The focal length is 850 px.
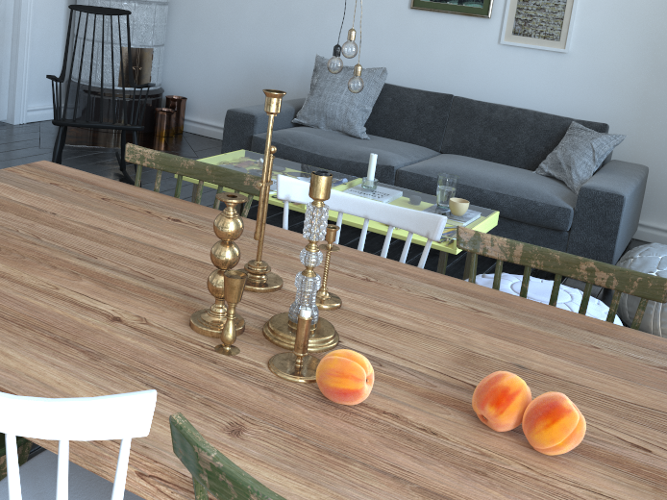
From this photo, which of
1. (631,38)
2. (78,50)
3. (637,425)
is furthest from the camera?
(78,50)

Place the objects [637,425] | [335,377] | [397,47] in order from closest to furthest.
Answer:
[335,377]
[637,425]
[397,47]

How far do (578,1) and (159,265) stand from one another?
4.22 meters

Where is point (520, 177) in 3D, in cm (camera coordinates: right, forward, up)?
(104, 481, 41)

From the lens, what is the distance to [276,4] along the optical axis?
6.13 metres

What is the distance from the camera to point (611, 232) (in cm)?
434

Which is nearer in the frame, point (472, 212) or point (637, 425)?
point (637, 425)

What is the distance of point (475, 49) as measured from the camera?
5575 millimetres

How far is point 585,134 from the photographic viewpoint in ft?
15.8

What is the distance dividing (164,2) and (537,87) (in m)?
2.85

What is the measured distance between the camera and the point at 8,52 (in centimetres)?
596

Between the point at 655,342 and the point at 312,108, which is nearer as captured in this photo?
the point at 655,342

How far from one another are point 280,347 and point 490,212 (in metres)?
11.5

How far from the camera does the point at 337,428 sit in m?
1.29

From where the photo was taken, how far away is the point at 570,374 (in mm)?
1592

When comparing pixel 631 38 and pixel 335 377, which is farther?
pixel 631 38

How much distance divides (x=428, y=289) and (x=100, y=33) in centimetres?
493

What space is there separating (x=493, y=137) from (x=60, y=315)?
407cm

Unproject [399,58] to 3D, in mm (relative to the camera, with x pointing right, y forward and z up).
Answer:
(463, 5820, 1331)

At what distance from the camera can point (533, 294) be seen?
9.80 ft

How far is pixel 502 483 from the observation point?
4.01 feet

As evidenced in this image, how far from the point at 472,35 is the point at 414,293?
407 centimetres

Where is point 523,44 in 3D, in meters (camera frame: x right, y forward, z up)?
(1.22, 5.41, 1.32)
